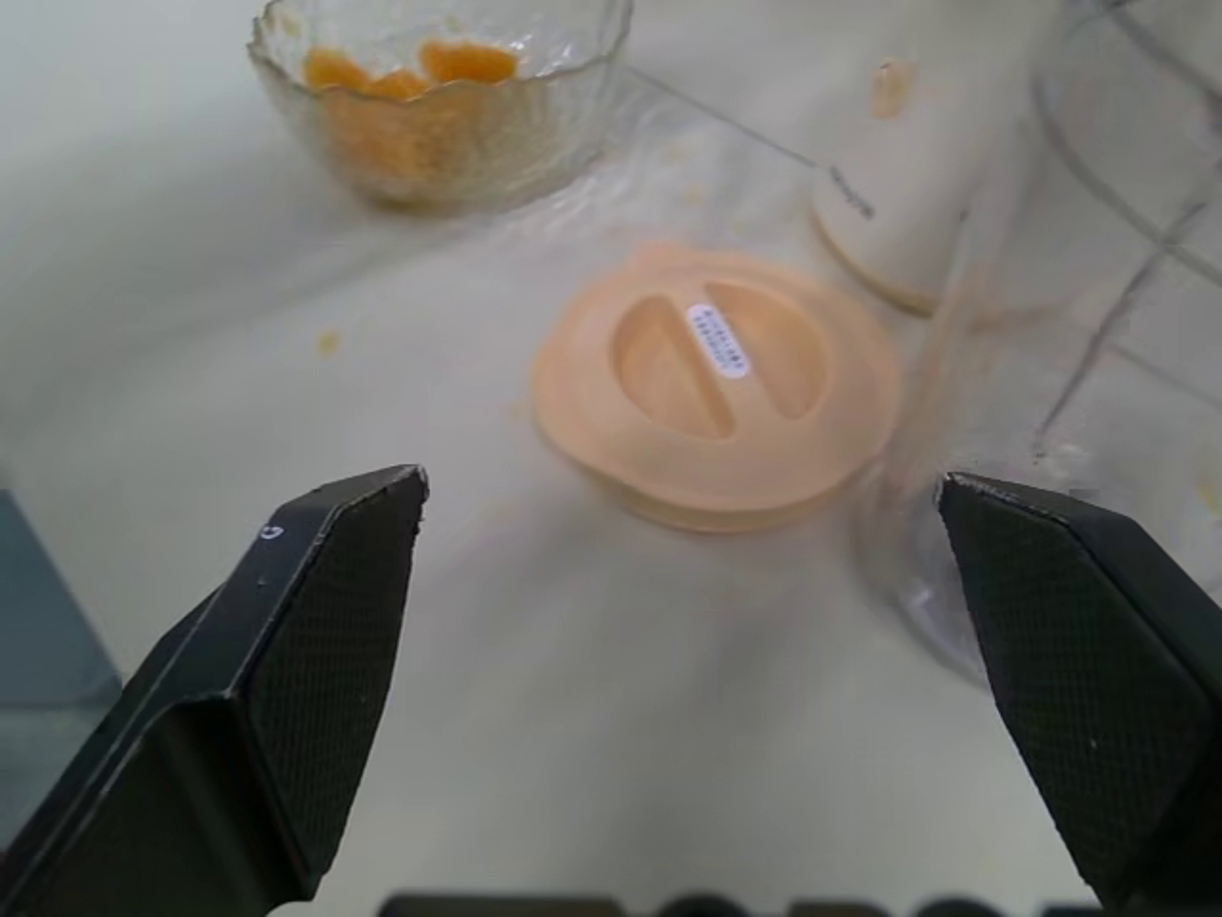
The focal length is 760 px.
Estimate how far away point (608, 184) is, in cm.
38.0
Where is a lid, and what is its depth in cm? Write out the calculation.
Pixel: (715, 383)
Edge pixels: (557, 327), (870, 456)
Span in the image = √((870 - 557)² + (456 - 327)²) = 339 px
Actual span ≈ 12.5 cm
Distance = focal length · actual span / span in the image = 760 · 12.5 / 339 = 28.0 cm
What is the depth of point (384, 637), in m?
0.09
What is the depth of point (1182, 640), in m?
0.06
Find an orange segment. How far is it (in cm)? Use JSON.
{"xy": [447, 62], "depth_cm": 37.9}
